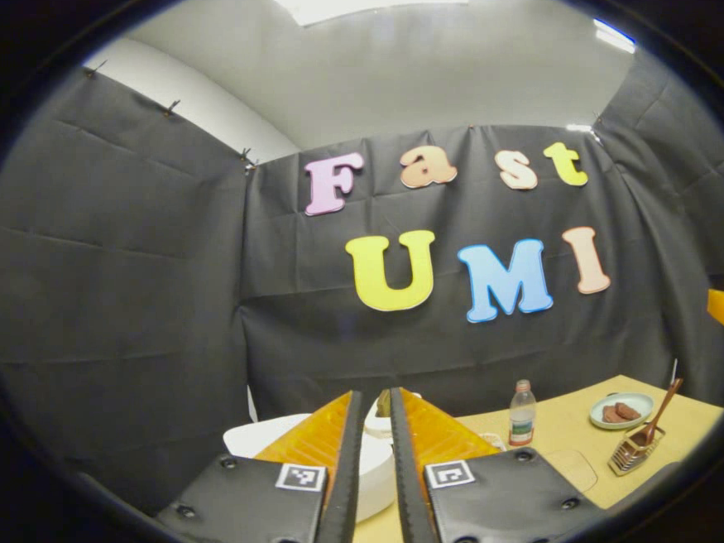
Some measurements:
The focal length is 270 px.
Which one is deeper in the image, the surface at 569,413 or the surface at 210,253?
Of the surface at 210,253 and the surface at 569,413, the more remote from the camera is the surface at 210,253.

Which one is deeper in the image, the surface at 218,151 or the surface at 319,140?
Of the surface at 319,140 and the surface at 218,151, the more remote from the camera is the surface at 319,140.

Which one is deeper in the image, the surface at 249,334 or the surface at 542,353?
Of the surface at 542,353 and the surface at 249,334, the more remote from the camera is the surface at 249,334.

how far apart the surface at 249,334 and the surface at 542,353
Measured in 3D, the distance from the surface at 249,334 to the surface at 542,353 is 124.2 centimeters.

